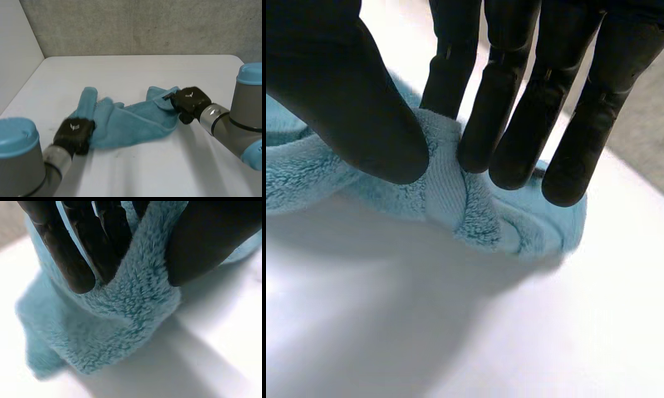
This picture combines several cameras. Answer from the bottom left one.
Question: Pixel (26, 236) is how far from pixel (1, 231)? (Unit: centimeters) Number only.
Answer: 6.6

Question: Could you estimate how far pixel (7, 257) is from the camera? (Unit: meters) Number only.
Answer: 0.617

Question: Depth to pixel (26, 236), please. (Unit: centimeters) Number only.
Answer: 67.2

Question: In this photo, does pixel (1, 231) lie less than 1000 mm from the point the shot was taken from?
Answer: yes

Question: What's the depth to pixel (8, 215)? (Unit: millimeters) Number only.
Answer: 629

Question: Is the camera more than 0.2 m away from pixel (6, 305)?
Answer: yes

